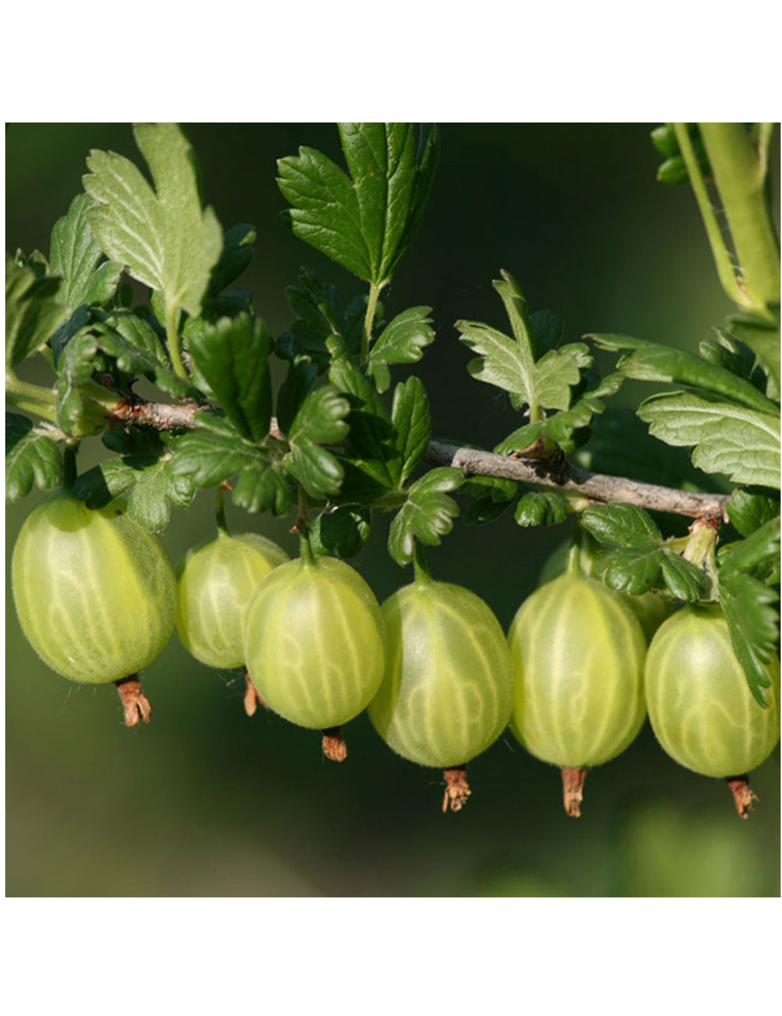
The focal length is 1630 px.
1. Find the depth of the ripe gooseberry fruit @ (576, 677). In centimeters, please.
17.8 centimetres.
2. Before the grasp: does the ripe gooseberry fruit @ (576, 677) fit within a 3 centimetres grip aperture? Write 1 for yes and 0 for no.
1
3. How long is the serrated leaf @ (157, 215) from one end to the other? In centimeters, please.
2.0 centimetres.
4. How far is it from the serrated leaf @ (157, 215) over to the ripe gooseberry fruit @ (576, 677)? In centimeters, please.
6.6 centimetres.
5. Length of the ripe gooseberry fruit @ (576, 677) (longest side)? In centimeters, please.
3.0 centimetres.
6. From the camera, how far is the serrated leaf @ (157, 215)? In centimeters, please.
16.5 centimetres.
